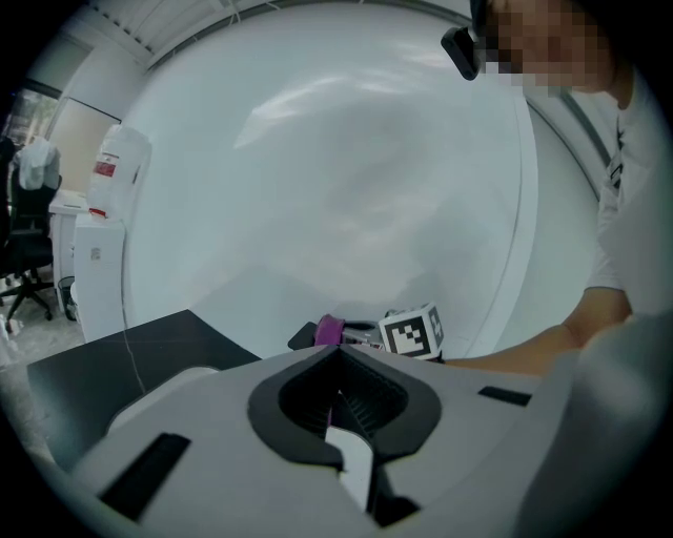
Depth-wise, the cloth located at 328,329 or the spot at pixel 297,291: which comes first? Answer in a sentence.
The cloth located at 328,329 is nearer the lens.

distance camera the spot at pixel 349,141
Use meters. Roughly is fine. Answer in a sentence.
I'd say 0.32 meters.

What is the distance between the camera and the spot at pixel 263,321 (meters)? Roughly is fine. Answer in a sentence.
It's roughly 0.37 meters from the lens.

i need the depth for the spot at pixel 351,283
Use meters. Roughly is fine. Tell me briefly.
Roughly 0.34 meters from the viewpoint.

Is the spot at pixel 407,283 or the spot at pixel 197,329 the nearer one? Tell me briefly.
The spot at pixel 407,283.

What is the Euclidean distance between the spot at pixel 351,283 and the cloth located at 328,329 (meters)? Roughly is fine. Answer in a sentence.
I'd say 0.11 meters.

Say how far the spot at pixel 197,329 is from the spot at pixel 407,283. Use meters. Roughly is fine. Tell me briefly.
0.62 meters or so.

